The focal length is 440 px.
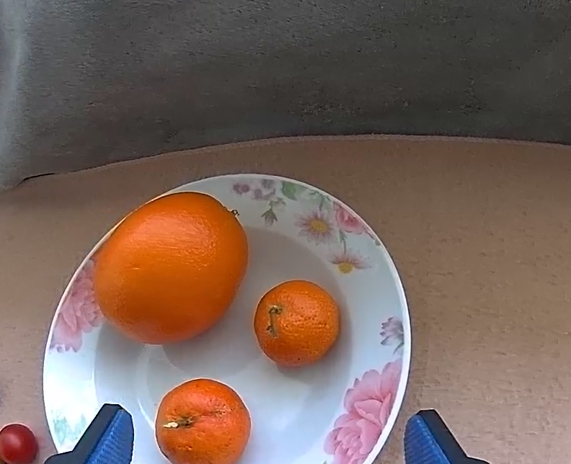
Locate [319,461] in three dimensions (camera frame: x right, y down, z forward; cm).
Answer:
(1.4, 8.9, 15.7)

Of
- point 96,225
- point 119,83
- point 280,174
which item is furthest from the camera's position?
point 96,225

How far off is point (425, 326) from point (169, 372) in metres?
0.127

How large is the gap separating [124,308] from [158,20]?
0.433 ft

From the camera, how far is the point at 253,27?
188mm

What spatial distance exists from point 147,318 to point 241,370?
0.173 feet

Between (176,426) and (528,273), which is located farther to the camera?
(528,273)

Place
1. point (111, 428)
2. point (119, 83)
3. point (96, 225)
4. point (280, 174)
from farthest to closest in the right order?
point (96, 225) > point (280, 174) > point (119, 83) > point (111, 428)

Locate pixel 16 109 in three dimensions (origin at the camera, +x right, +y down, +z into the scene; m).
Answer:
(-0.160, -0.081, 0.227)

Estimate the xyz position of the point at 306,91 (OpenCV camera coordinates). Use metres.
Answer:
(0.011, -0.073, 0.224)

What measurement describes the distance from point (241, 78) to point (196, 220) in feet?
0.266

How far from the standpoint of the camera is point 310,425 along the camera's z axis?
17.4 centimetres

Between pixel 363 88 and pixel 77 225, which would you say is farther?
pixel 77 225

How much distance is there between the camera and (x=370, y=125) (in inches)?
9.67

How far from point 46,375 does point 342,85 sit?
0.212 meters

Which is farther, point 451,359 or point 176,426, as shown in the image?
point 451,359

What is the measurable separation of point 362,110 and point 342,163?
0.033 m

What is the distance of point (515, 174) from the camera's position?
22.4 centimetres

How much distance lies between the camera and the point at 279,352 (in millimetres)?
181

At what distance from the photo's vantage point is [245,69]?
0.691 ft

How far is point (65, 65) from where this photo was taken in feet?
0.653

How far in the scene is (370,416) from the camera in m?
0.158

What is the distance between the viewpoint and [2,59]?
215 mm
